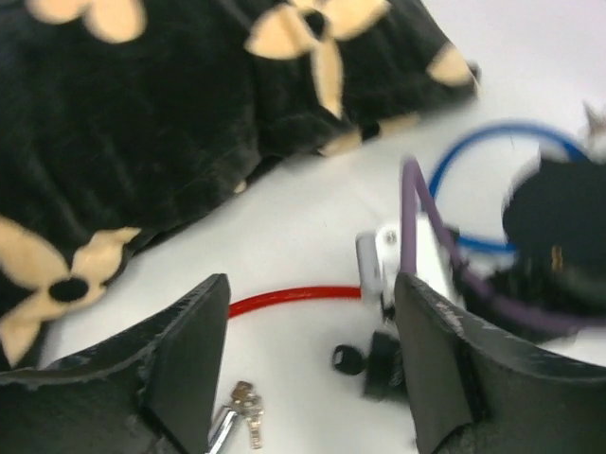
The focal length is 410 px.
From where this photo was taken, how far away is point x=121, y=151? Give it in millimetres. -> 347 millimetres
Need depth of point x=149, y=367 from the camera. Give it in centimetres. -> 7.5 centimetres
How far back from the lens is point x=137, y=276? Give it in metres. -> 0.424 metres
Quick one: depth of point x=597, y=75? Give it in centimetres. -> 55.2 centimetres
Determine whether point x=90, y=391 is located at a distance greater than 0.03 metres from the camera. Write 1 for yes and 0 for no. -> 1
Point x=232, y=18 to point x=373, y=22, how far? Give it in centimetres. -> 14.5 centimetres
